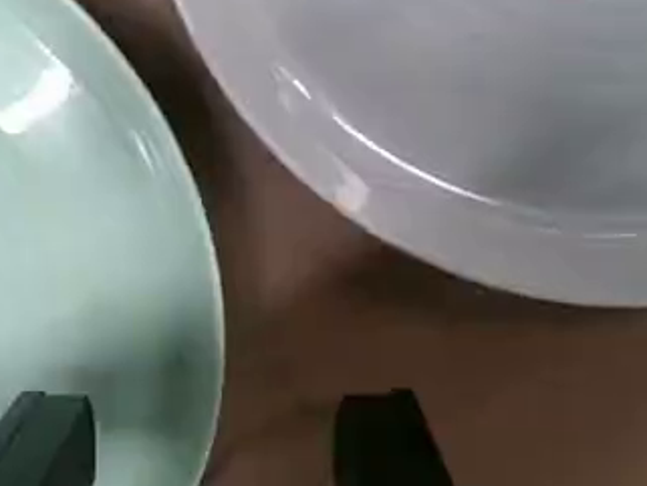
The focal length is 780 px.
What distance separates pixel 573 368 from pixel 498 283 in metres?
0.038

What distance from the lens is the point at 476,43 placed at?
158 millimetres

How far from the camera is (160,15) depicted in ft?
0.518

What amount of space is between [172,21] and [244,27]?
16mm

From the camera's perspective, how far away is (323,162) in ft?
0.514

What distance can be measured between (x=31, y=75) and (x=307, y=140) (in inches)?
2.37

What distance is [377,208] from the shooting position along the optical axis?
6.24 inches

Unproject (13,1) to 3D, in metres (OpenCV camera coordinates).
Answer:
(-0.063, -0.049, 0.152)

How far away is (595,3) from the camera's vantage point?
0.156m

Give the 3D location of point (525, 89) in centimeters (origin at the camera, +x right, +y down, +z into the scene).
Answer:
(4.1, -3.2, 16.1)

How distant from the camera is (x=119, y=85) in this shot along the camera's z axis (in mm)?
152

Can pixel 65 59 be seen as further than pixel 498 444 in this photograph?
No

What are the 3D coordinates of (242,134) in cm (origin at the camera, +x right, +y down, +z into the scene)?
(-1.7, -2.3, 16.6)

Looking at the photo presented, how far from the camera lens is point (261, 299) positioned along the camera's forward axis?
176mm

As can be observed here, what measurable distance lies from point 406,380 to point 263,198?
53 mm

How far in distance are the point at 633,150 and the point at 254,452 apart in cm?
10.7

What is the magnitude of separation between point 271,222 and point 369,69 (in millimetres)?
39

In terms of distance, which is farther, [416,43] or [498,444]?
[498,444]

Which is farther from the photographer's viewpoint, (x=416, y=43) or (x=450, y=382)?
(x=450, y=382)

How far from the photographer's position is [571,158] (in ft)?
0.540

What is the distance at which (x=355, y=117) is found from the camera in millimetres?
162
